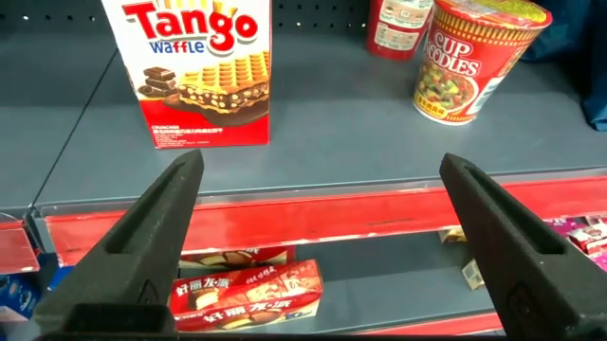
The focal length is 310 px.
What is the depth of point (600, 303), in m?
0.064
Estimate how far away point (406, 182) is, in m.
0.266
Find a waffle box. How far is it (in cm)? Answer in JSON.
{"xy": [194, 70], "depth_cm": 23.1}
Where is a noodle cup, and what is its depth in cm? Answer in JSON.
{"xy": [474, 57], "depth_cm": 26.9}
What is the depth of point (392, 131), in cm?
31.6
